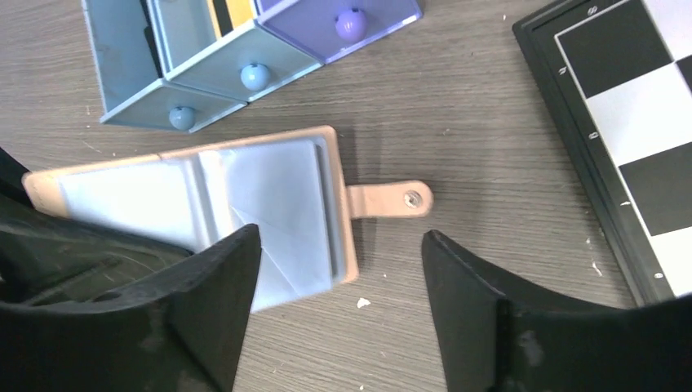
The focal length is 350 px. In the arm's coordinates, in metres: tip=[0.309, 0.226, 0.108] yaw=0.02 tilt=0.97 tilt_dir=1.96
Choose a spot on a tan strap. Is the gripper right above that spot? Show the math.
Tan strap: pixel (397, 199)
Going straight down, the gripper lands at: (409, 222)
Gap right in the image ~ -0.004 m
Gap up in the image ~ 0.015 m
Image right, in the arm's axes = (cos(yaw), sin(yaw)) = (cos(0.02), sin(0.02)) = (1.000, 0.020)
Image up, in the arm's axes = (-sin(yaw), cos(yaw)) = (-0.020, 1.000)
Move = gap right * image right + gap up * image up = -0.004 * (1.000, 0.020) + 0.015 * (-0.020, 1.000) = (-0.004, 0.015) m
Target = tip + move = (0.309, 0.226) + (-0.004, 0.015) = (0.305, 0.241) m
Distance to move = sqrt((-0.004)**2 + 0.015**2) = 0.016 m
Lined up (within 0.02 m)? 0.016 < 0.02, so yes
